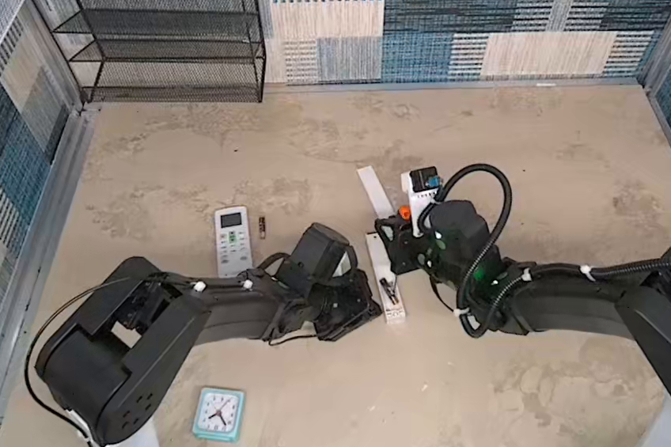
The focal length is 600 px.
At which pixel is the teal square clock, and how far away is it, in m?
(218, 411), 0.815 m
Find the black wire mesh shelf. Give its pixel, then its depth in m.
(140, 12), 1.129 m
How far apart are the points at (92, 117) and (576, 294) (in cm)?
98.6
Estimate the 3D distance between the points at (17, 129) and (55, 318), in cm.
71.9
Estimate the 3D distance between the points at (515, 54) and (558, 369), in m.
0.637
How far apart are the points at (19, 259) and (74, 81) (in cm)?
38.2
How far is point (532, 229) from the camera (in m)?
1.032
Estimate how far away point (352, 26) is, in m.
1.178
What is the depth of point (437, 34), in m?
1.201
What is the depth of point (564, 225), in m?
1.022
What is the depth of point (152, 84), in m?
1.243
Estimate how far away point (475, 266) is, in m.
0.724
